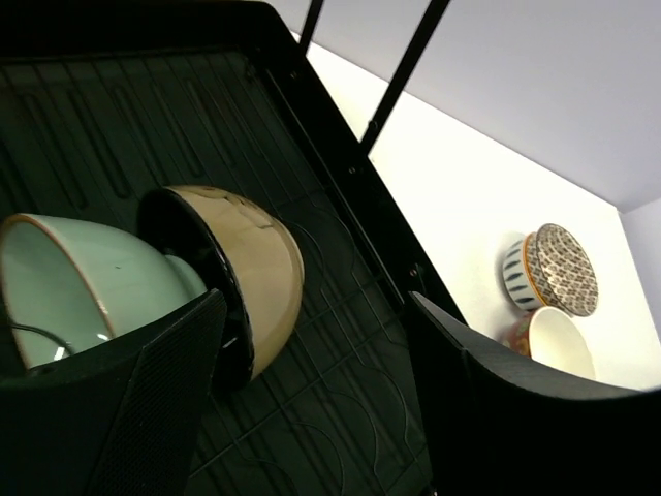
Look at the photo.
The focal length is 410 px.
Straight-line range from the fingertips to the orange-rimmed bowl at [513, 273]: 41.0 cm.
